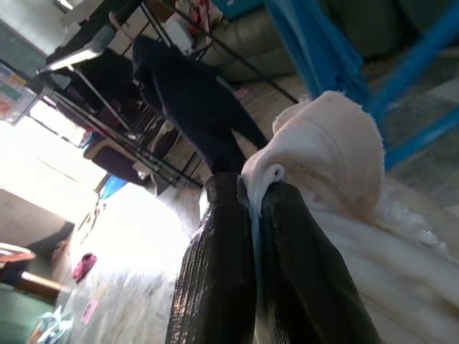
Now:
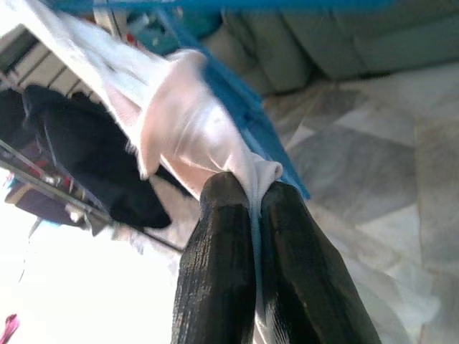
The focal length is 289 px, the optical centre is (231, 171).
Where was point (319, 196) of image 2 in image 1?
[401, 170]
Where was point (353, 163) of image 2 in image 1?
[448, 138]
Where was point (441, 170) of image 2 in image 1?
out of view
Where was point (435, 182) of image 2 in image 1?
out of view
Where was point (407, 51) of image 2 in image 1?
out of view
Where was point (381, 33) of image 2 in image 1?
out of view
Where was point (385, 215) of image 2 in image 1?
out of view
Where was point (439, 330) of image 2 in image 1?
out of view
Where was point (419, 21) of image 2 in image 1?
out of view
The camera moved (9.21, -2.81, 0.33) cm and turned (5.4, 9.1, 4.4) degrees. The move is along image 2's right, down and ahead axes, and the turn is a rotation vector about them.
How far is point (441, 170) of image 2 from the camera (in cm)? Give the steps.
In image 1: out of view, so can't triangulate
Depth ≈ 78.4 cm
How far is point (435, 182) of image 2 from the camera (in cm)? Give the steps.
In image 1: out of view, so can't triangulate
Depth ≈ 77.7 cm
